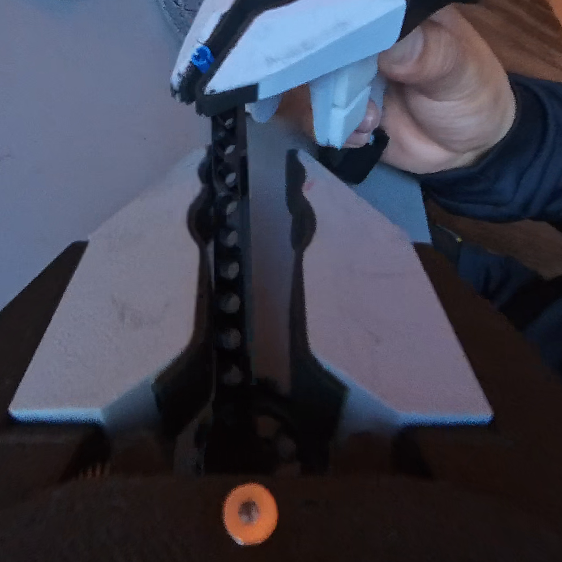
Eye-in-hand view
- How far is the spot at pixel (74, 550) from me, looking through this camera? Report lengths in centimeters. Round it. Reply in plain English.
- From the lens, the spot at pixel (74, 550) is about 5 centimeters away.
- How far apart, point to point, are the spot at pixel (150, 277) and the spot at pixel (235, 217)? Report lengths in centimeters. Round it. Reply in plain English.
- A string stretched from the spot at pixel (150, 277) to the spot at pixel (235, 217) would measure 4 centimeters.
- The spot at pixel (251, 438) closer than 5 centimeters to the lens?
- No
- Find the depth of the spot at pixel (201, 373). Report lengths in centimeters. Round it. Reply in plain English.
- The spot at pixel (201, 373) has a depth from the camera of 8 centimeters.
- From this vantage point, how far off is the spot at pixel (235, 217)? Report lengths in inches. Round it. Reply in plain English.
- In camera coordinates, the spot at pixel (235, 217) has a depth of 5 inches.
